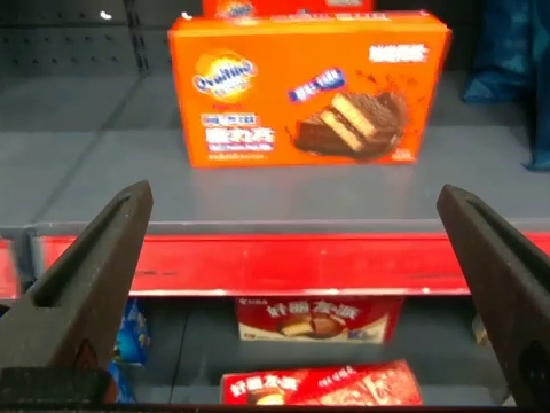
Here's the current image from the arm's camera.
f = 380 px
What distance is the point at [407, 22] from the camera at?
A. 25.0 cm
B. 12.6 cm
A

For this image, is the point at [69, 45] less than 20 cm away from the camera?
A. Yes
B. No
B

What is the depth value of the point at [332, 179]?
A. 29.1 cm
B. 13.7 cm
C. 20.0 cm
A

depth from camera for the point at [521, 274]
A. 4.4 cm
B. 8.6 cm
B

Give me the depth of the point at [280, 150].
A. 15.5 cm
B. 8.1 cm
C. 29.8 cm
C

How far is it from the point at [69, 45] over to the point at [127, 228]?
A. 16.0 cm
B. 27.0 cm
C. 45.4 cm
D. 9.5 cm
C

